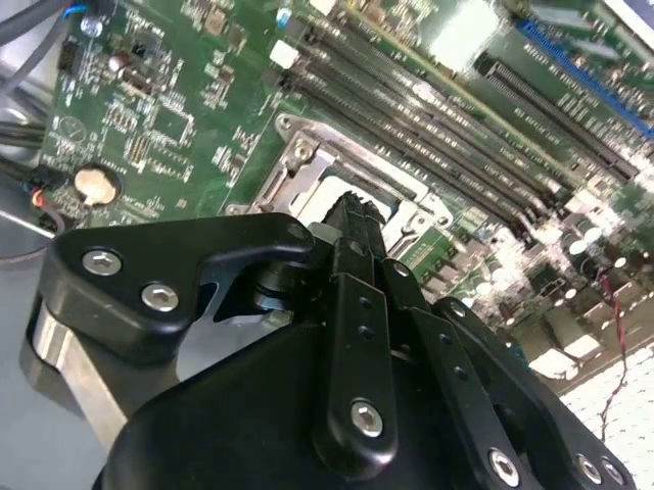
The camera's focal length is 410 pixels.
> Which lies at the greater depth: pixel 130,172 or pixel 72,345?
Pixel 130,172.
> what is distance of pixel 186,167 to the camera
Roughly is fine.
20 centimeters.
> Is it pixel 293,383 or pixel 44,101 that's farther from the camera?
Pixel 44,101.
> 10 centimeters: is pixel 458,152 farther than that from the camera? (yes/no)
Yes.
